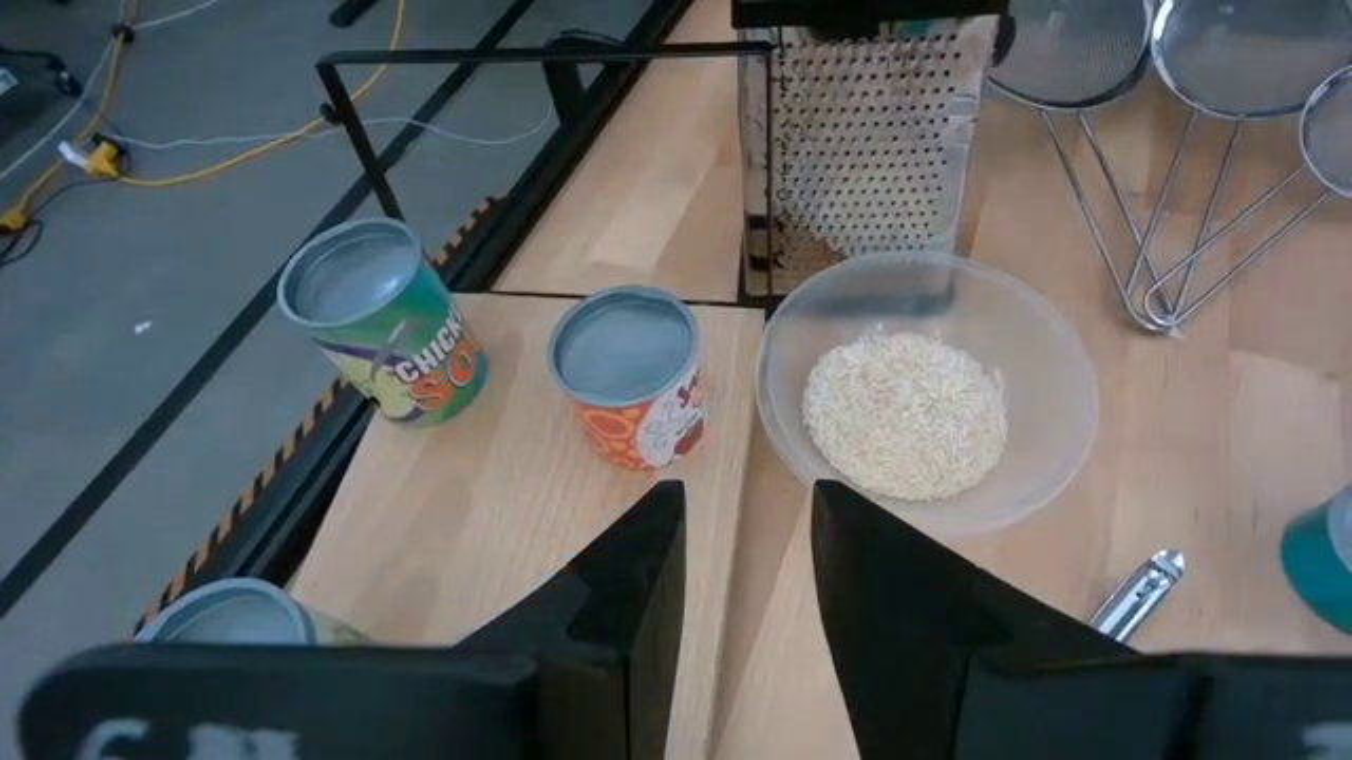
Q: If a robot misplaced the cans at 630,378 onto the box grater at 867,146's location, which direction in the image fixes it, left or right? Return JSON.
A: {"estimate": "left"}
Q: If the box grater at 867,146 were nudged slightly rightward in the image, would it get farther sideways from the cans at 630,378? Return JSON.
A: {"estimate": "yes"}
